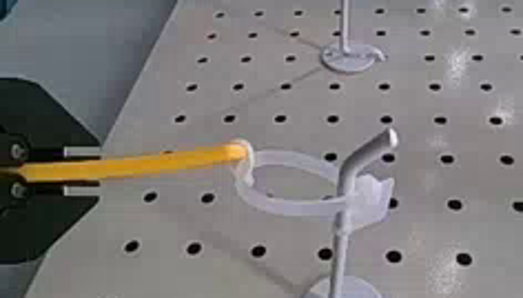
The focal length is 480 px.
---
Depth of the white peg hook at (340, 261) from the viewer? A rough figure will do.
0.15m
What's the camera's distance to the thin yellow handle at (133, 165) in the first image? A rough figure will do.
0.13m
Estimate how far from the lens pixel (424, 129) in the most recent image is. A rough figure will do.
0.25m
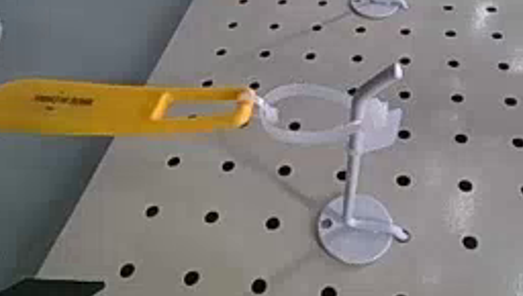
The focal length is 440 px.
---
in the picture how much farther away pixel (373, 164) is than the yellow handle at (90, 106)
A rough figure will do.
0.06m
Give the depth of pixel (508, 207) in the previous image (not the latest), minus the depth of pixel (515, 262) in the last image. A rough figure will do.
0.03m
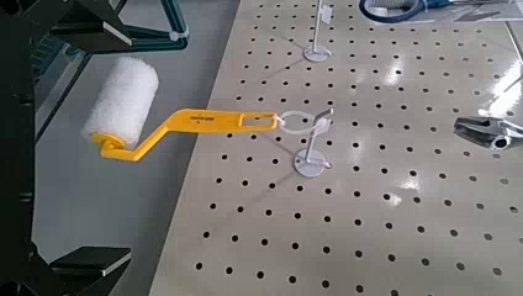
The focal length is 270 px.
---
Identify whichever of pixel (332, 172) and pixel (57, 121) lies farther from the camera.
pixel (57, 121)
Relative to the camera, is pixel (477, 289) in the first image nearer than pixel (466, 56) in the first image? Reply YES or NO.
YES
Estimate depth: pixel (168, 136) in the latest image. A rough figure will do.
0.37m
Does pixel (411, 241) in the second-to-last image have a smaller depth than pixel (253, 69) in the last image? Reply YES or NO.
YES
